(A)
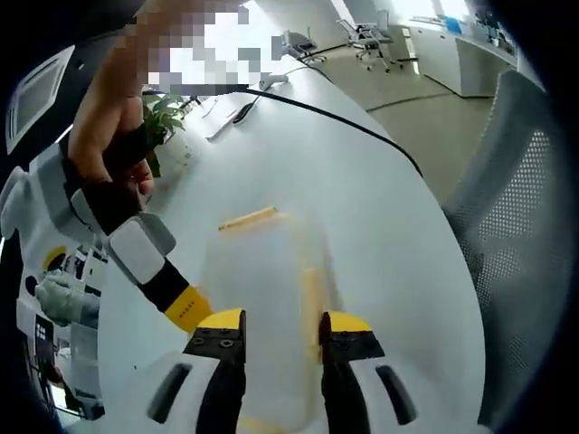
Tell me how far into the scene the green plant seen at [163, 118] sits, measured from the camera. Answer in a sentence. Seen from the camera, the green plant seen at [163, 118] lies at a depth of 42.4 cm.
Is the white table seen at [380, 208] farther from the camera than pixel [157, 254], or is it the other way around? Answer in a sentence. Of the pair the white table seen at [380, 208] and pixel [157, 254], the one farther out is the white table seen at [380, 208].
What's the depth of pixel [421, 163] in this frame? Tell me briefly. The camera's distance to pixel [421, 163] comes out to 105.8 cm.
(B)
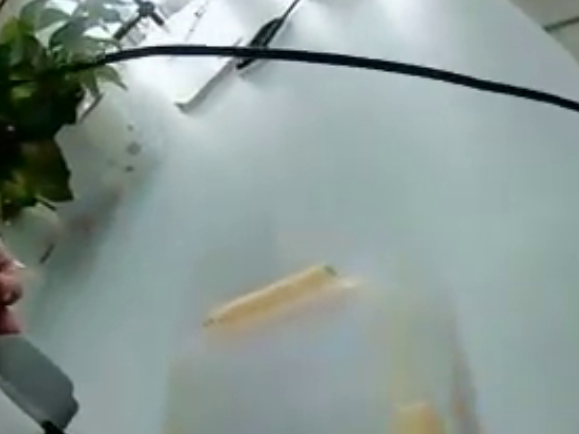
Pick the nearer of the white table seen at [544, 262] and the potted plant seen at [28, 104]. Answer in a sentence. Of the white table seen at [544, 262] and the potted plant seen at [28, 104], the one in front from the camera's view is the white table.
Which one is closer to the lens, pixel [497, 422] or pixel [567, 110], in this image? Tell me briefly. Depth-wise, of pixel [497, 422] and pixel [567, 110], the nearer is pixel [497, 422].
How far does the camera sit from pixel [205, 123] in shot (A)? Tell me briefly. Pixel [205, 123] in shot (A) is at a depth of 79.7 cm.
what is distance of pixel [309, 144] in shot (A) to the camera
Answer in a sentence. The estimated depth of pixel [309, 144] in shot (A) from the camera is 31.0 cm.
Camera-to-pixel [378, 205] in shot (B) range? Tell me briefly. Pixel [378, 205] in shot (B) is at a depth of 27.7 cm.
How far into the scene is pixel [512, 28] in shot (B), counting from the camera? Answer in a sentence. Measured from the camera, pixel [512, 28] in shot (B) is 31.6 cm away.
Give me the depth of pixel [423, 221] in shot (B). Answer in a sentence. The z-distance from the camera to pixel [423, 221] in shot (B) is 24.5 cm.
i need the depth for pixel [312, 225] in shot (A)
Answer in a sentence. The camera sees pixel [312, 225] in shot (A) at a depth of 22.5 cm.
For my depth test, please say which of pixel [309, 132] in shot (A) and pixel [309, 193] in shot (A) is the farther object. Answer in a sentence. As for pixel [309, 132] in shot (A) and pixel [309, 193] in shot (A), the farther away is pixel [309, 132] in shot (A).
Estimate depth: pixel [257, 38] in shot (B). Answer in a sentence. The distance between the lens and pixel [257, 38] in shot (B) is 64.5 cm.
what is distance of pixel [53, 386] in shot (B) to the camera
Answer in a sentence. The photo places pixel [53, 386] in shot (B) at a depth of 11.7 cm.
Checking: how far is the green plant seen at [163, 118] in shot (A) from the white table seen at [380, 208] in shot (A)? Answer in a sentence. Measured in 3D, the distance from the green plant seen at [163, 118] in shot (A) to the white table seen at [380, 208] in shot (A) is 61.4 cm.
